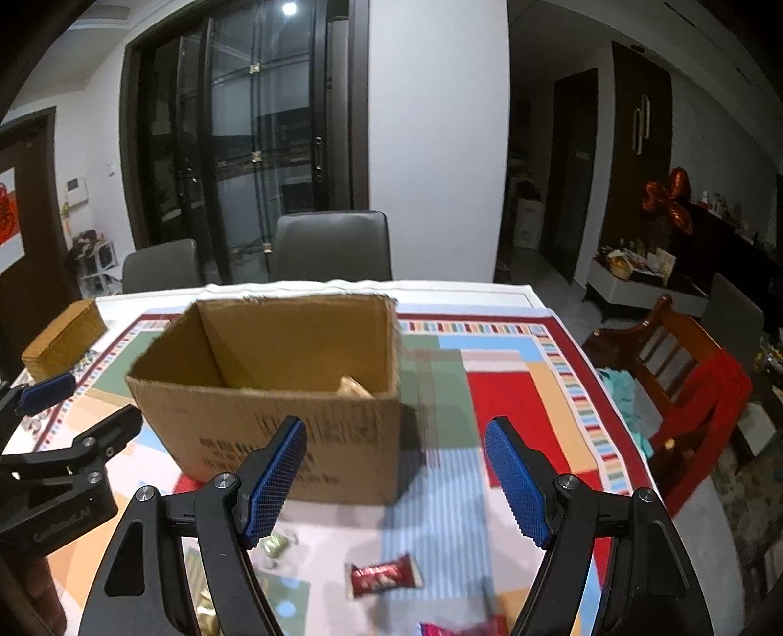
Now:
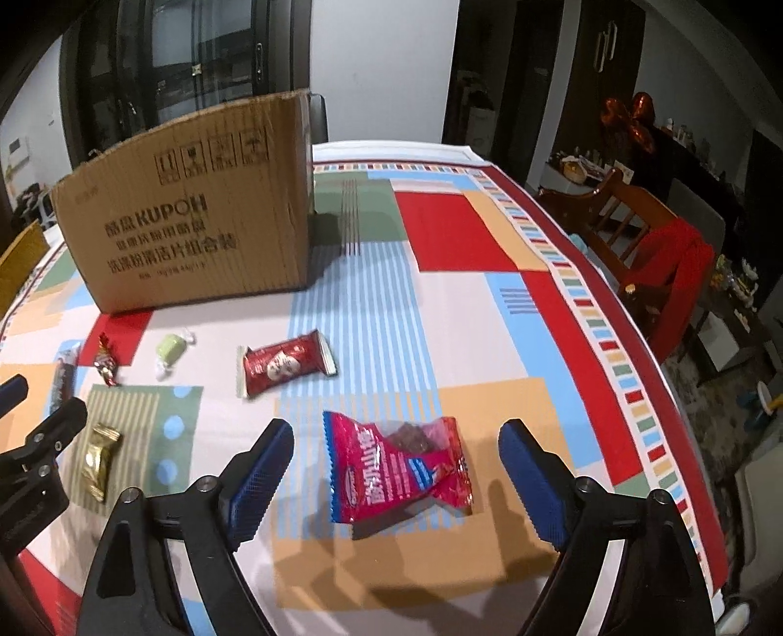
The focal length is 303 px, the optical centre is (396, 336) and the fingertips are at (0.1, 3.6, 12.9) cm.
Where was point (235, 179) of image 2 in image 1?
[343, 450]
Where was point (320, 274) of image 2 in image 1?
[406, 488]
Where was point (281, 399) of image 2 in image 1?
[379, 601]
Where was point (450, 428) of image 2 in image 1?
[500, 624]
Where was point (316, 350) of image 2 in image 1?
[408, 572]
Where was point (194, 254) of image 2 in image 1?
[296, 480]
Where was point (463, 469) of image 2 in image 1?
out of view
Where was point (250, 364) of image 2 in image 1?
[357, 580]
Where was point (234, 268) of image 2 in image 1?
[333, 491]
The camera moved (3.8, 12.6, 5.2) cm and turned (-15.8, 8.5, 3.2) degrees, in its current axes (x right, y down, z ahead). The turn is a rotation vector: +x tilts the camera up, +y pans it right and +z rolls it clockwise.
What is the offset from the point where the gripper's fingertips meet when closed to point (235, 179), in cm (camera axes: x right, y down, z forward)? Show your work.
Same point in image 1: (343, 450)
Lens distortion: too large to triangulate
Depth by eye: about 15.3 cm
Right of the camera: about -10.2 cm
Down from the camera: about -10.0 cm
Offset = (right, down, depth) - fingertips = (-10.2, -10.0, 15.3) - (0.1, 3.6, 12.9) = (-10.3, -13.6, 2.4) cm
Between the fingers? no
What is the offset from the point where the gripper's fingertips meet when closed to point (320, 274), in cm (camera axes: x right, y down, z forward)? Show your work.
Same point in image 1: (406, 488)
Lens distortion: too large to triangulate
Depth by eye: about 25.5 cm
Right of the camera: about -6.6 cm
Down from the camera: about -5.4 cm
Offset = (right, down, depth) - fingertips = (-6.6, -5.4, 25.5) - (0.1, 3.6, 12.9) = (-6.7, -9.0, 12.6) cm
Between the fingers? no
